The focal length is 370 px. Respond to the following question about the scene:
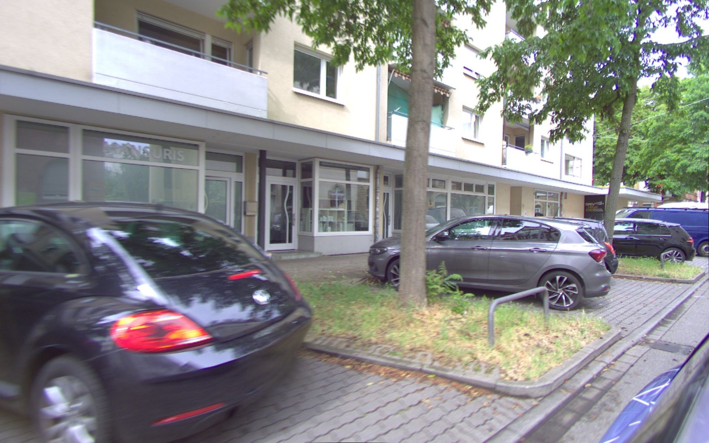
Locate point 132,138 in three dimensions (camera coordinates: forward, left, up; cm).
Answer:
(801, 475, 165)

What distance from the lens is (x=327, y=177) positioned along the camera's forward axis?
11.9m

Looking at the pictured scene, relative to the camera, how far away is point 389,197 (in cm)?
1460

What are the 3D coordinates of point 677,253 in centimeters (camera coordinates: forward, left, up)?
(1062, -950, -100)

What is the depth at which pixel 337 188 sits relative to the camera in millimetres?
12171

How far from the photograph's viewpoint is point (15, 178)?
679cm

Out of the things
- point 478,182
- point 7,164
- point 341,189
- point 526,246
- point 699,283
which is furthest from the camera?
point 478,182

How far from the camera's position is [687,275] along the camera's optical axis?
9.06 meters

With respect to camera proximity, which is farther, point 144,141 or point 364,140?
point 364,140

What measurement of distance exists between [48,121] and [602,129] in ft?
151

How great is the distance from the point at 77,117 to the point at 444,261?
730 centimetres

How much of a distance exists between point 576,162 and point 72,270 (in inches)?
1400

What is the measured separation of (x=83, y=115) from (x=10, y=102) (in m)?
1.00

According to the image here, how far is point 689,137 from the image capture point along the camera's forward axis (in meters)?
27.8

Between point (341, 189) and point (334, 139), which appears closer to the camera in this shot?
point (334, 139)

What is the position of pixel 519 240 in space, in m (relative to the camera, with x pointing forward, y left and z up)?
(6.28, -2.91, -0.39)

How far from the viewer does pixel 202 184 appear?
29.3 ft

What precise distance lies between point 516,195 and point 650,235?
28.7 ft

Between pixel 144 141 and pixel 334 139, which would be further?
pixel 334 139

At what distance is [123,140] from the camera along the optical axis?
310 inches

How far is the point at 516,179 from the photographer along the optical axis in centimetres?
1737

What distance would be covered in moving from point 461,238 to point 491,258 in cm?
169

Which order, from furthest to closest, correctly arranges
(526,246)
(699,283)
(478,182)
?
(478,182), (699,283), (526,246)
